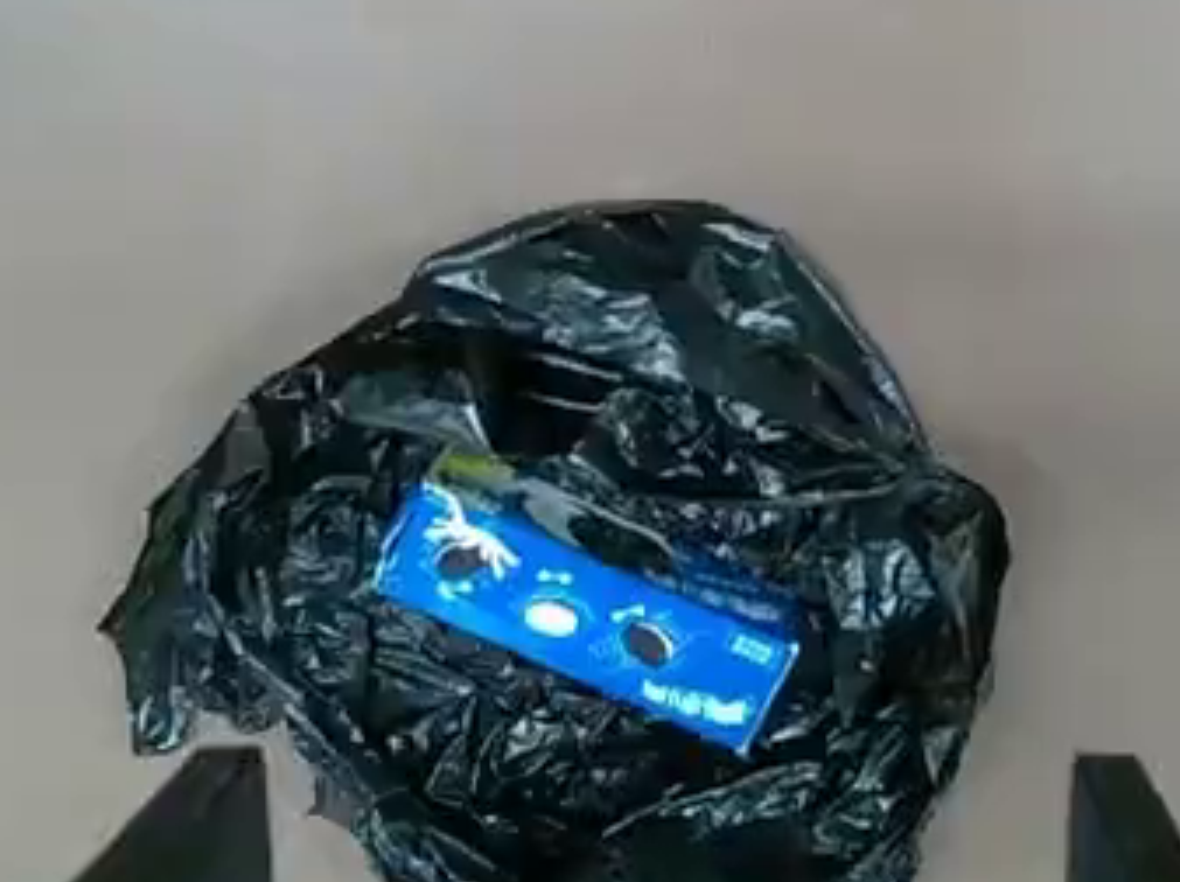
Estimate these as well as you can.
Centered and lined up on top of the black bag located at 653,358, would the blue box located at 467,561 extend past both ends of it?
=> no
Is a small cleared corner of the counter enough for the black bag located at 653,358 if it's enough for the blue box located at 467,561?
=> no
